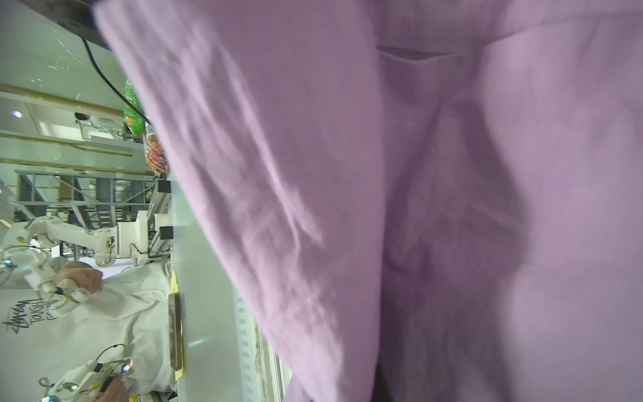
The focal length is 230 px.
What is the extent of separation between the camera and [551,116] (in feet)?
0.180

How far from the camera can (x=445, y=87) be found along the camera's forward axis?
7.4 cm

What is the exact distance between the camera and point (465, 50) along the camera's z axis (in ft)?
0.228

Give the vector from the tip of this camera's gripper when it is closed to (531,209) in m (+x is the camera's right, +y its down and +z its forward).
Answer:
(0.048, -0.050, -0.035)

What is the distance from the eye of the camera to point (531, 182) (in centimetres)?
5.8

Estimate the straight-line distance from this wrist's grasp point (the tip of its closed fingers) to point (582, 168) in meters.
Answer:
0.090

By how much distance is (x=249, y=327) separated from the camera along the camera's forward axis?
0.224 metres

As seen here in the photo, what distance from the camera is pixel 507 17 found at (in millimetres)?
61

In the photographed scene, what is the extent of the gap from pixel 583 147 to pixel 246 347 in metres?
0.269

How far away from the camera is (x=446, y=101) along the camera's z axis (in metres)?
0.075

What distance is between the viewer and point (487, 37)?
65 mm

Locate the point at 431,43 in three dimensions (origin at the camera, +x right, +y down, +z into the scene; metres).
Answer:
(0.035, -0.051, 0.075)

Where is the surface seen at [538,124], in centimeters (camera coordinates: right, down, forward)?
(5.2, -1.9, 5.6)

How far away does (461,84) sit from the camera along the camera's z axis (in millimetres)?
71

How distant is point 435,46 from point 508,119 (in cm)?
3.4

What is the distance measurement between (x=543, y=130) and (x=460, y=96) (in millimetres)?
25

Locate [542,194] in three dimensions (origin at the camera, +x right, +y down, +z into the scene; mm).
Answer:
(54, -3, 57)
